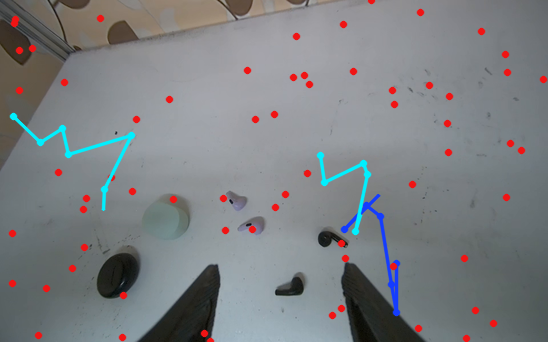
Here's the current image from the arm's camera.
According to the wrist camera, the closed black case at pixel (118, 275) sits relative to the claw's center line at 0.137 metres down.
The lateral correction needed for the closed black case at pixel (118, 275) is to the left.
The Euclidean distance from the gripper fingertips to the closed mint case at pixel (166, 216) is 0.220 metres.
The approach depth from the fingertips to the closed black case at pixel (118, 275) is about 0.099 metres.
